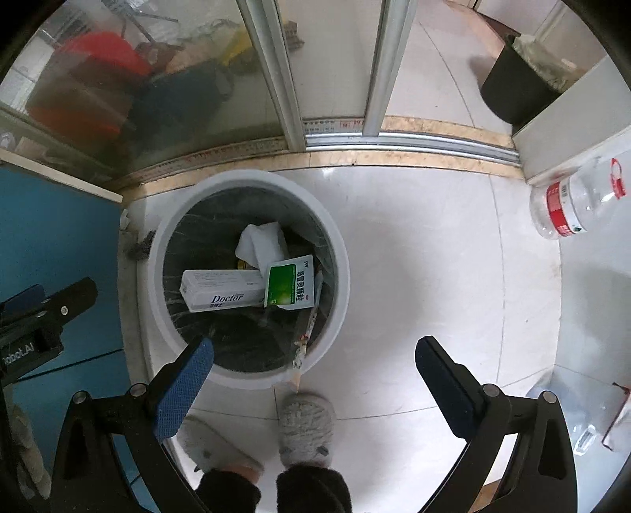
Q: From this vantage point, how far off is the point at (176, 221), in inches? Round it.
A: 11 inches.
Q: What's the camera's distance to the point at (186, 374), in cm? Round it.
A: 8 centimetres.
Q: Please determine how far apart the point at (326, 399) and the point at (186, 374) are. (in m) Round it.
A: 0.51 metres.
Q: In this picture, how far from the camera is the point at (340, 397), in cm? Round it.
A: 51 centimetres.
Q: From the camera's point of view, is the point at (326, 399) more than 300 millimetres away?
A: Yes.
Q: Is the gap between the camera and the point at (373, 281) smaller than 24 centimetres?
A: No.
